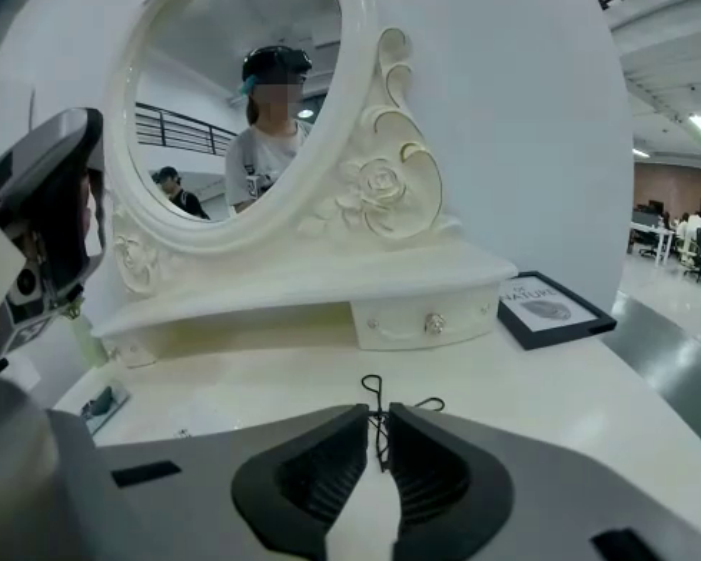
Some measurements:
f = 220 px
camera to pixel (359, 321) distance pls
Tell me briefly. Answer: Depth: 23.5 cm.
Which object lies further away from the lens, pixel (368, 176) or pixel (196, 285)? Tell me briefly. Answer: The more distant is pixel (196, 285).
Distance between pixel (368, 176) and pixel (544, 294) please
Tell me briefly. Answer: ~32.6 cm
